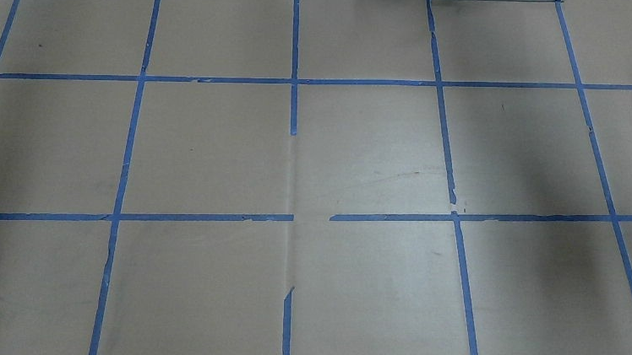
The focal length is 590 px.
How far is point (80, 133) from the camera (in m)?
0.91
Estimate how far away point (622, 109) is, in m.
0.98
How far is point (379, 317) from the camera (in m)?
0.79
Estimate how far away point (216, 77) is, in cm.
96.9
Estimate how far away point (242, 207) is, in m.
0.86
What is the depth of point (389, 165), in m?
0.90
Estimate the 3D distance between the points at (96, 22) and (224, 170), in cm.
37.2
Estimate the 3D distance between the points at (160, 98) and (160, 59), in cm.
7.8
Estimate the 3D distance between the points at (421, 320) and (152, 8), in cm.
68.9
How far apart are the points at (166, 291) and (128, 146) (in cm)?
23.8
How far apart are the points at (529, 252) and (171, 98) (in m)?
0.60
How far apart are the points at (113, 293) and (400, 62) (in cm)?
56.6
